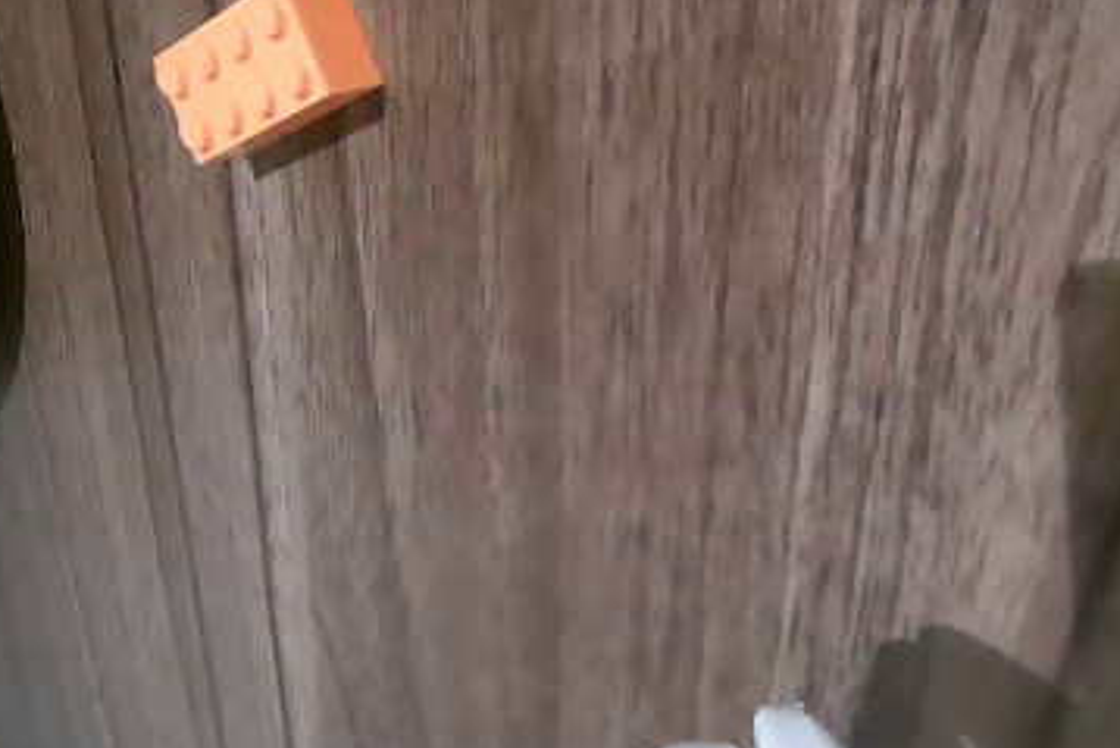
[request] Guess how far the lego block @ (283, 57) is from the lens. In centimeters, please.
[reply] 14.9
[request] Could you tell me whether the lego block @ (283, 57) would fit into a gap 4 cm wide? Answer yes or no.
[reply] Yes
